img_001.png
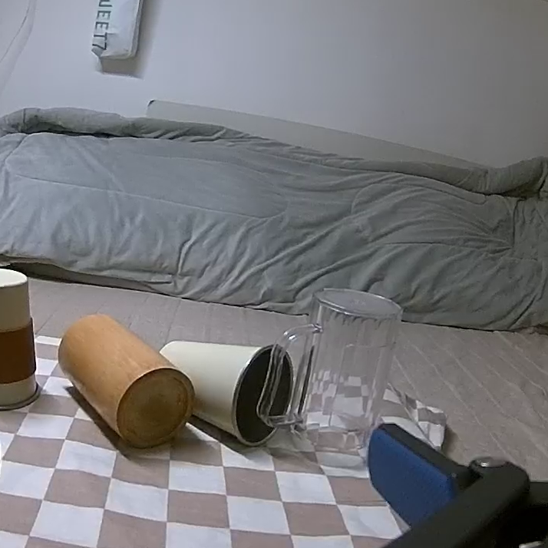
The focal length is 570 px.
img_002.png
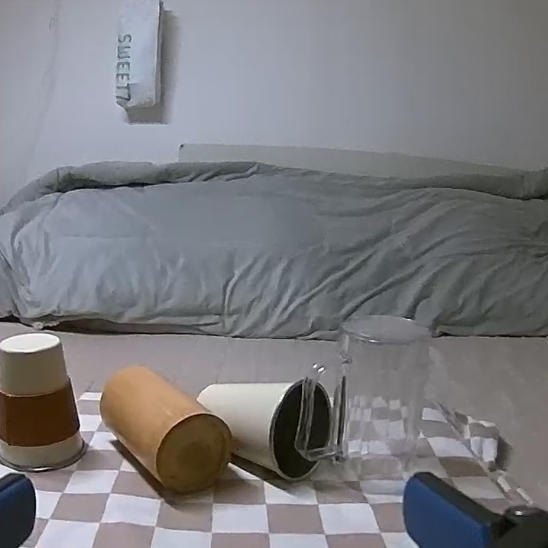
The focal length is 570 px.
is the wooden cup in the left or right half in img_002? left
